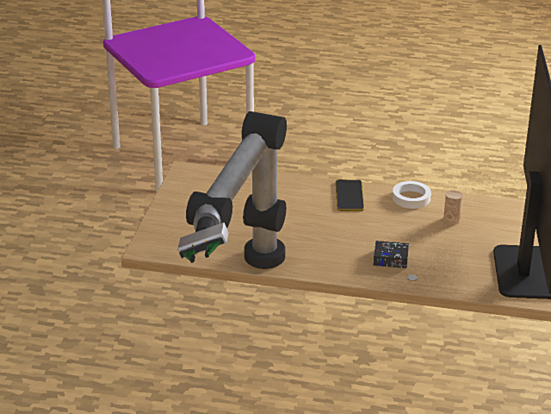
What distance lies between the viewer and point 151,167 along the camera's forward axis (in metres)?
4.828

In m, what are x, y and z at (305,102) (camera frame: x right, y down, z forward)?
(0.122, -0.431, 5.279)

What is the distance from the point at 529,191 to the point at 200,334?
1303 mm

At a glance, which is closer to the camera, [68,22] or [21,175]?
[21,175]

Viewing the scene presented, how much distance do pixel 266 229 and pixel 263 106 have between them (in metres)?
2.106

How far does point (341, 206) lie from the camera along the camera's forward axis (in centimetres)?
346.8

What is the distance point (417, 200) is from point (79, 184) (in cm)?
167.9

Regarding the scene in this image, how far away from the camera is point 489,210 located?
3473 millimetres

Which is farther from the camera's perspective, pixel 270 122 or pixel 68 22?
pixel 68 22

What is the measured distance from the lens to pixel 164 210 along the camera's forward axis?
11.362 feet

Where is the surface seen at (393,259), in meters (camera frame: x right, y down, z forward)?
(0.298, 0.131, 3.229)

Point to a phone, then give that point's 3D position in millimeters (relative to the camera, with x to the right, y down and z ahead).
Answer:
(349, 195), at (204, -32, 3516)

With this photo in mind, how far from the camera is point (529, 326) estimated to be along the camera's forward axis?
13.199ft

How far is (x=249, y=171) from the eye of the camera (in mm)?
3030

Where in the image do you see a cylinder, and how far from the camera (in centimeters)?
(453, 207), 338.0 centimeters

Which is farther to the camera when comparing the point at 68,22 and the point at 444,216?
the point at 68,22

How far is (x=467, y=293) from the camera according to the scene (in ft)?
10.336

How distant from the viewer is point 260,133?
9.951ft

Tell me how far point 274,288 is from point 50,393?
0.837 m
